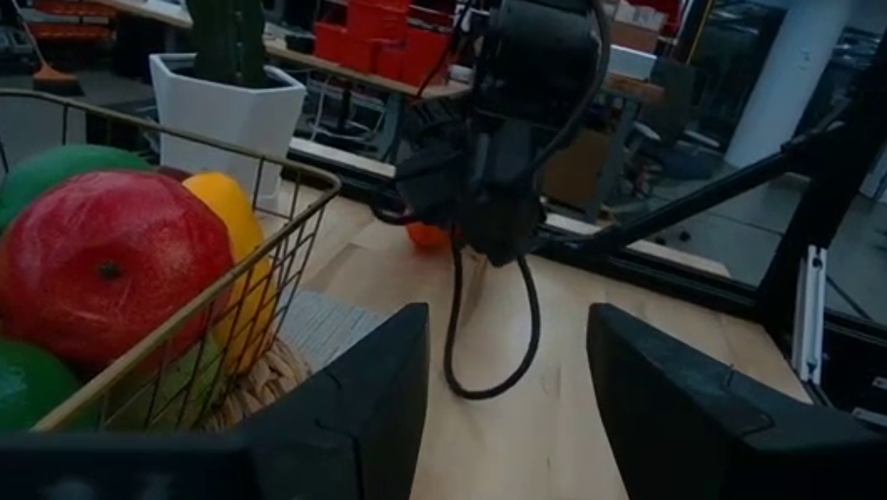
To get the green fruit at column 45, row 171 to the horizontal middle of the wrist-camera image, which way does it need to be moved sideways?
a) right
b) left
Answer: a)
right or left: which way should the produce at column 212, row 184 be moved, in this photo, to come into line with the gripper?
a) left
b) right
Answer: b)
